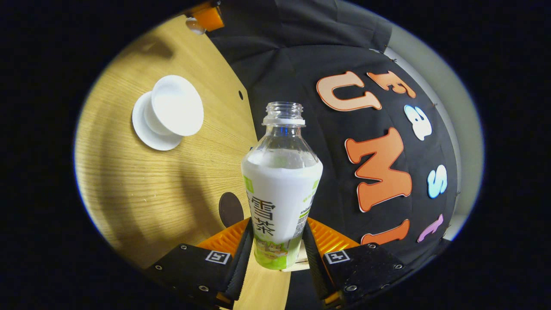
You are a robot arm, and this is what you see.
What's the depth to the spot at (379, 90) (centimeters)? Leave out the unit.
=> 53.0
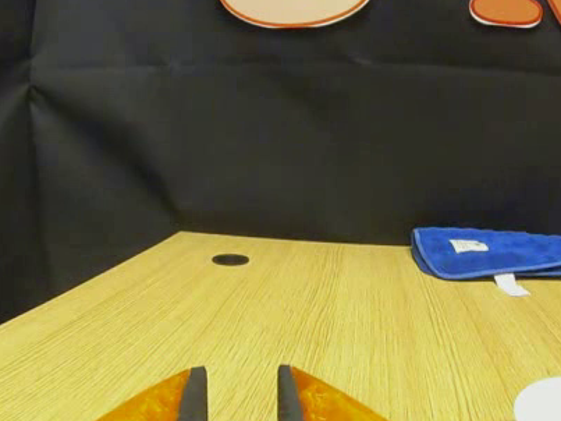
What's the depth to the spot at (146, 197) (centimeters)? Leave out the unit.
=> 80.8
